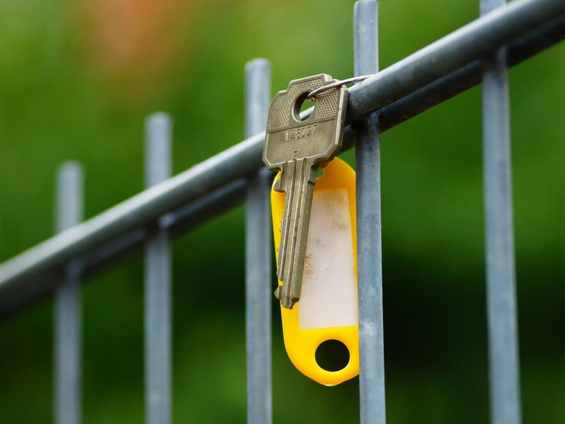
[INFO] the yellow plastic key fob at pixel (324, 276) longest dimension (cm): 5.6
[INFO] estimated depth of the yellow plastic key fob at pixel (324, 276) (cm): 29.1
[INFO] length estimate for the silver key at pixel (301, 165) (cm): 5.6
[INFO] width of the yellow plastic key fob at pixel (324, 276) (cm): 1.9
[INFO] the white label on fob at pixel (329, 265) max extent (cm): 3.5
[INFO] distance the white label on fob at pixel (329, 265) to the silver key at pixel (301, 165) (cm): 2.7
